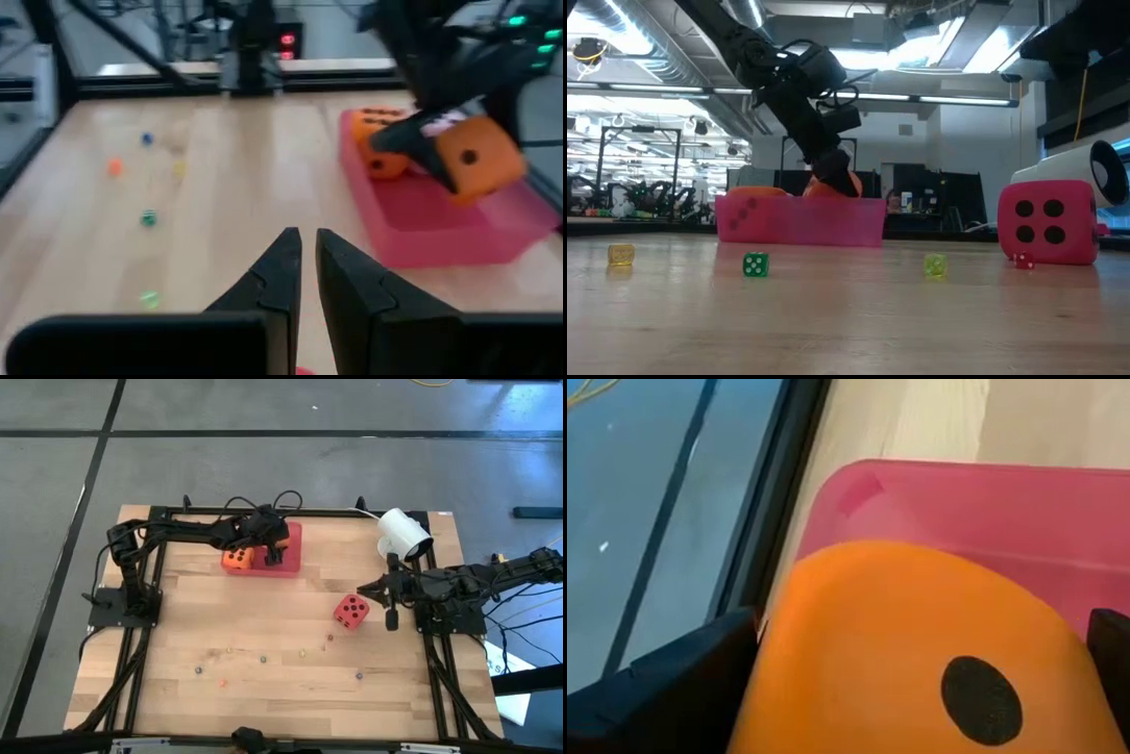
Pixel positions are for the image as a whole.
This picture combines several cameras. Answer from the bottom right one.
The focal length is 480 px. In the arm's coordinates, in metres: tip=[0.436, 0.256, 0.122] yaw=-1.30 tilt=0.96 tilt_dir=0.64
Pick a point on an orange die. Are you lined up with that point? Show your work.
Orange die: at (908, 683)
Where the gripper would land, going straight down: (913, 630)
Error right in the image ≈ 0.008 m
Error up in the image ≈ -0.018 m
Image right, in the arm's axes = (cos(yaw), sin(yaw)) = (cos(-1.30), sin(-1.30)) = (0.267, -0.964)
Image up, in the arm's axes = (-sin(yaw), cos(yaw)) = (0.964, 0.267)
Move = error right × image right + error up × image up = 0.008 × (0.267, -0.964) + (-0.018) × (0.964, 0.267) = (-0.015, -0.013) m
New position = tip + move = (0.436, 0.256) + (-0.015, -0.013) = (0.421, 0.243) m
Length of the move = √((-0.015)² + (-0.013)²) = 0.01985 m
Lined up (within 0.02 m)? 0.01985 < 0.02, so yes
